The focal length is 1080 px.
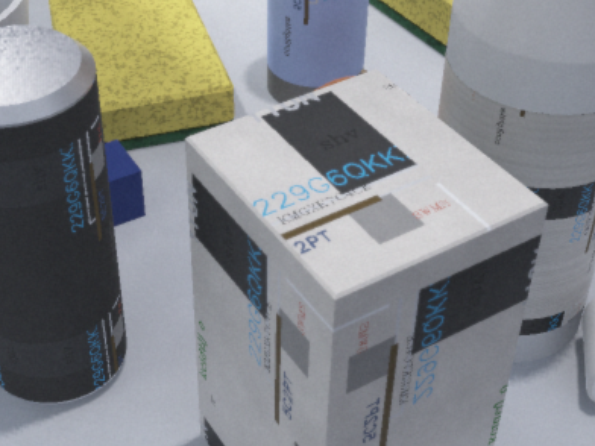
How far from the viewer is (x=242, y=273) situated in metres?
0.30

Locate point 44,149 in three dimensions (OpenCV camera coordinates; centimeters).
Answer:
(-7.5, -2.2, 31.6)

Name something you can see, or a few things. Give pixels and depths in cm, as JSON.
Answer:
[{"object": "can", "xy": [32, 207], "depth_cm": 32.7}, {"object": "sponge", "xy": [147, 59], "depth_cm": 51.8}]

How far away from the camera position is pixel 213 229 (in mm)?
305

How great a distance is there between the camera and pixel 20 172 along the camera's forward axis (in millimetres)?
318

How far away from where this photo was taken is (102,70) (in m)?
0.51

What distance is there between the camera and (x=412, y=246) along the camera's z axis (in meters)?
0.27

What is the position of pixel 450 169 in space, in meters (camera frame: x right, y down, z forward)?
(0.040, -0.014, 0.290)

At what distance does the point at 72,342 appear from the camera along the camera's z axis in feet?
1.22

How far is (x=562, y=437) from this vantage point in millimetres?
392

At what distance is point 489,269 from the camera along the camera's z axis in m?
0.28
